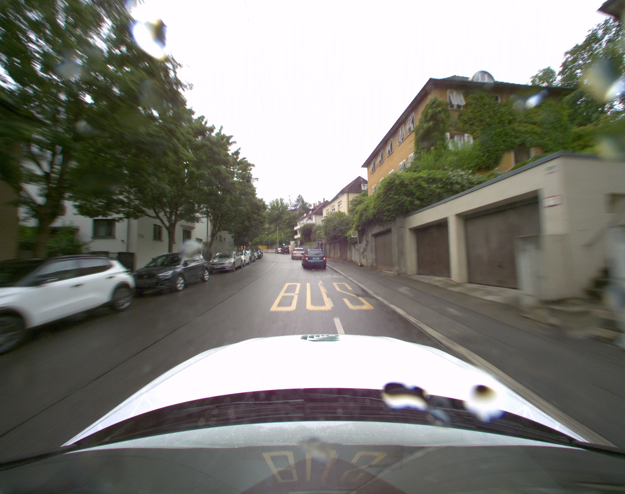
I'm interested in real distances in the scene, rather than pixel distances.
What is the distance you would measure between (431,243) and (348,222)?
1177cm

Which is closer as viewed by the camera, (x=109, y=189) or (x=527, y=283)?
(x=527, y=283)

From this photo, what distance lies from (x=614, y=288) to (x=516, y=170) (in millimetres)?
3428

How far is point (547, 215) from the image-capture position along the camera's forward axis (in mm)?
5056

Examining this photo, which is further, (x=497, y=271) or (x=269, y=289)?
(x=269, y=289)

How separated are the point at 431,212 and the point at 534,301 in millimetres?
5387

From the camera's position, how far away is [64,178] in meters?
7.27

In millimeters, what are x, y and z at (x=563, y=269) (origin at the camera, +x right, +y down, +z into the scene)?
(5000, 484, 4733)

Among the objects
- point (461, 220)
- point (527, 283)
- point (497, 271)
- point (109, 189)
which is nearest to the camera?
point (527, 283)

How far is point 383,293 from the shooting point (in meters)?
7.41

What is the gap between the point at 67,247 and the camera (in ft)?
36.2

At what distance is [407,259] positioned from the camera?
11.5 meters

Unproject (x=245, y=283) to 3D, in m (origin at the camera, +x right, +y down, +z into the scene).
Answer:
(-3.10, 1.63, 10.12)

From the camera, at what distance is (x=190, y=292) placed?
875 centimetres

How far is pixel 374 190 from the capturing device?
12.4 meters

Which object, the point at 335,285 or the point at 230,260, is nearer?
the point at 335,285

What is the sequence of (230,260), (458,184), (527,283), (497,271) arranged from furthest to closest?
1. (230,260)
2. (458,184)
3. (497,271)
4. (527,283)

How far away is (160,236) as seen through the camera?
1873 centimetres

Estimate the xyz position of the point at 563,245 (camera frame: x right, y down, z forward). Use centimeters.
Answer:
(501, 0, 476)

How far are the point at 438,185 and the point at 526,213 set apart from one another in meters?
5.92

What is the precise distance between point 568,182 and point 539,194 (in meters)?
0.50

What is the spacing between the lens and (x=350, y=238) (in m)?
19.8

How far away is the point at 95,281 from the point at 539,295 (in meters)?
9.69
